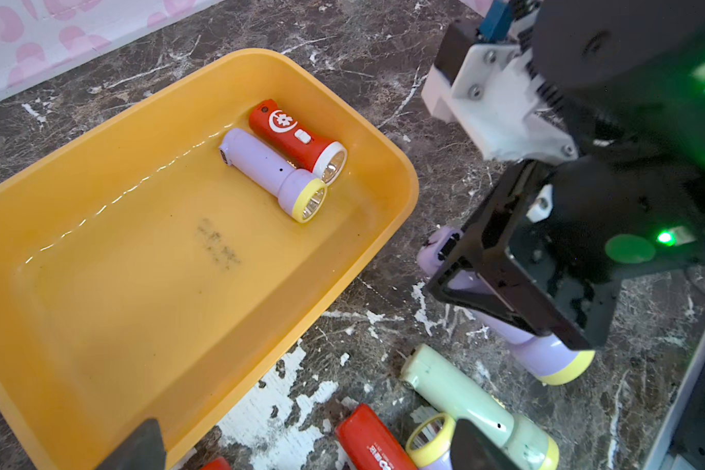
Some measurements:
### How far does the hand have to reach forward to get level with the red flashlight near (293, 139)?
approximately 31.0cm

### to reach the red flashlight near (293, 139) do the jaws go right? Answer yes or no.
no

